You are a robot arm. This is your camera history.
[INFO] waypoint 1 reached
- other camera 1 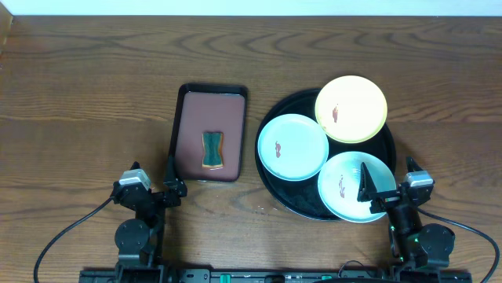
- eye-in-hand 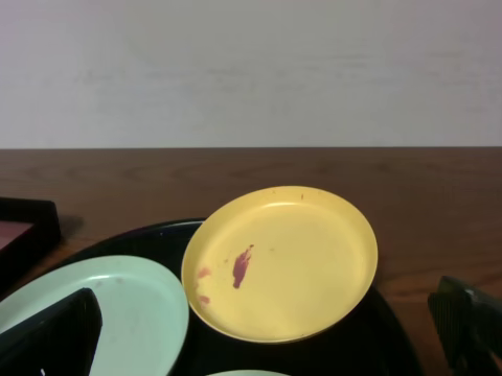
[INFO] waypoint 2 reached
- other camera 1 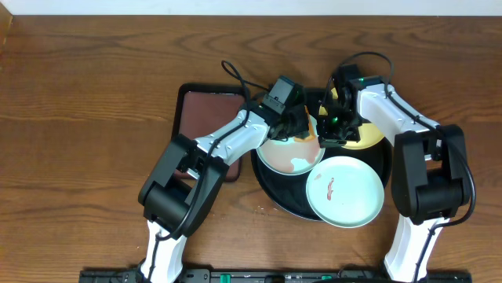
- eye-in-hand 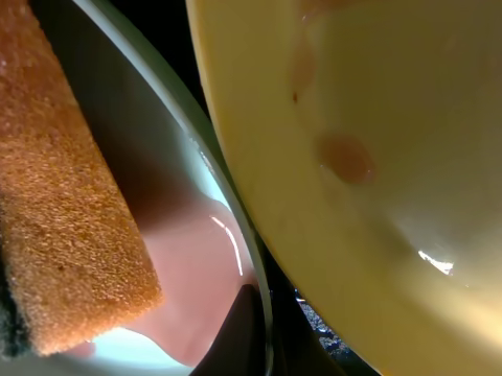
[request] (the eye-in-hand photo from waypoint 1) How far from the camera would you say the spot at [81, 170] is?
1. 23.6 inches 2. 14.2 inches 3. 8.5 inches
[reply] 1
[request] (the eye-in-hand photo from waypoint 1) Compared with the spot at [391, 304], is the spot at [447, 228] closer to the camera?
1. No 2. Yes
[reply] 1
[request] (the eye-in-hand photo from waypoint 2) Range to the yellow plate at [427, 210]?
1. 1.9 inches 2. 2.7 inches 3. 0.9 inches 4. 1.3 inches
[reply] 2
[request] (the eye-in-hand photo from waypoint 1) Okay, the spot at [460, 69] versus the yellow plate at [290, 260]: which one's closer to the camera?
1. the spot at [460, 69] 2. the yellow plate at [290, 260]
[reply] 2
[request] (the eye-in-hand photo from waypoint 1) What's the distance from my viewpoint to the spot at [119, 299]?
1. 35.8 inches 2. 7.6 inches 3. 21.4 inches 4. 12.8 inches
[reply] 4
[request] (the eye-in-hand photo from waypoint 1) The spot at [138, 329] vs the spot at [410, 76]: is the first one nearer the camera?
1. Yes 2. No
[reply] 1
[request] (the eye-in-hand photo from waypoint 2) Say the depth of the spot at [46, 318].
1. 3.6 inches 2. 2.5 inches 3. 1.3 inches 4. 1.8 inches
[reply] 1
